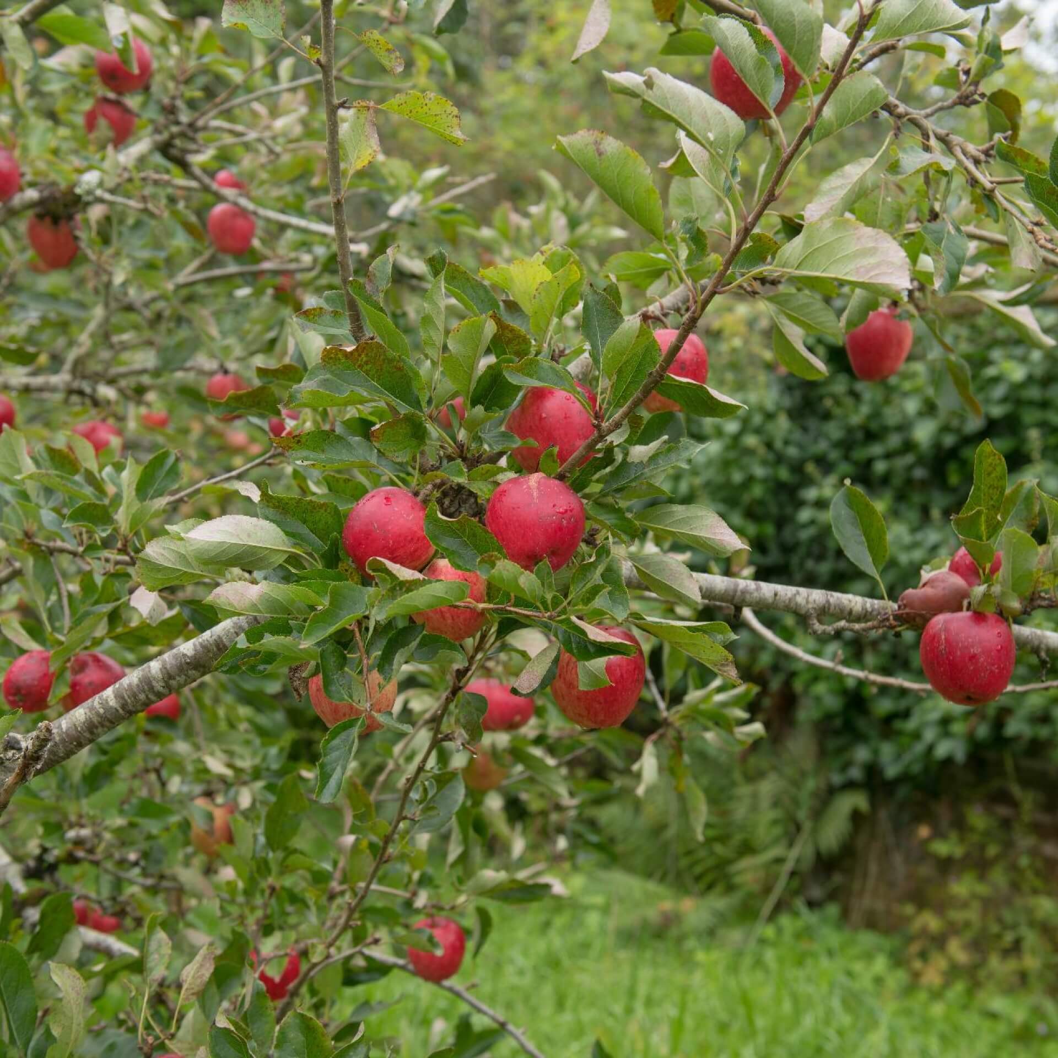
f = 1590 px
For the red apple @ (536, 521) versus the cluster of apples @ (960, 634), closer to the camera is the red apple.
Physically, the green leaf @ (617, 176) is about 8.8 centimeters in length.
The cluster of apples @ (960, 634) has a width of 6.5 centimeters.
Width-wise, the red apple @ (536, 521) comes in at 6.0 centimeters.
